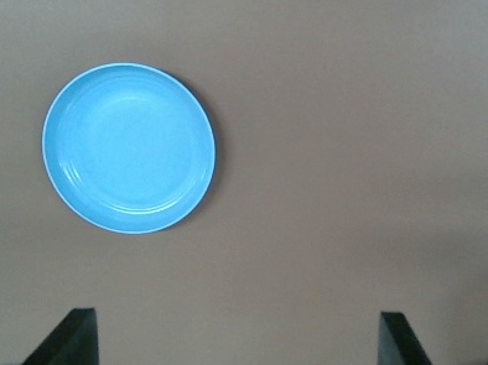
how far to strafe and how far to raise or lower to aim at the blue plate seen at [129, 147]
(Unit: cm) Round it.
16 cm left, 1 cm up
what's the forward distance to the blue plate from the fingertips along the tool axis
(Unit: cm) Round it.
about 40 cm
